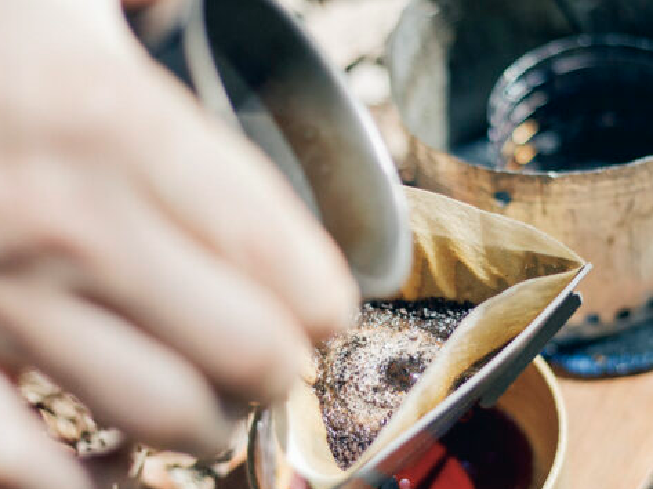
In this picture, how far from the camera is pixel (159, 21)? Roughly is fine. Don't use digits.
thirty-six centimetres

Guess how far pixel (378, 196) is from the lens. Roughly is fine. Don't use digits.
thirty-nine centimetres

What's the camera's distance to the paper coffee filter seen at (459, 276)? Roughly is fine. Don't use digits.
forty-nine centimetres

